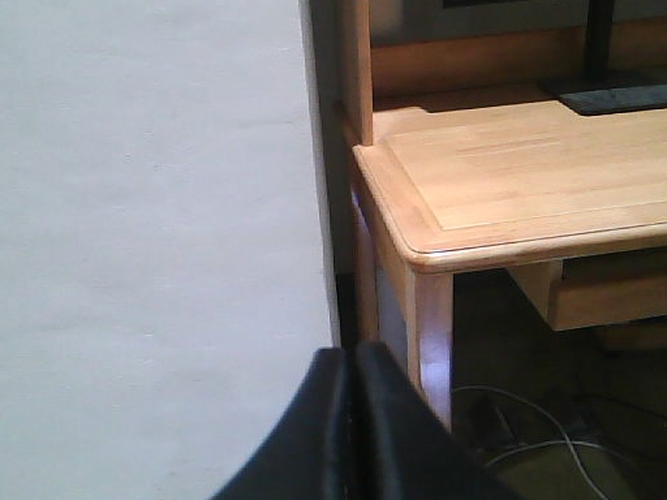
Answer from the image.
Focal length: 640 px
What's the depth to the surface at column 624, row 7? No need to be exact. 103 cm
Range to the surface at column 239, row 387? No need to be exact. 96 cm
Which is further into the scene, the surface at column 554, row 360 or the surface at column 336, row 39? the surface at column 554, row 360
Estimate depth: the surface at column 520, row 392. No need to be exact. 144 cm
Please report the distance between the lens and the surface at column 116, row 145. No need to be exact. 78 cm
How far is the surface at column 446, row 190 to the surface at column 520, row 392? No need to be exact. 89 cm
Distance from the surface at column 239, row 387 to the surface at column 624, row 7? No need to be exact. 86 cm
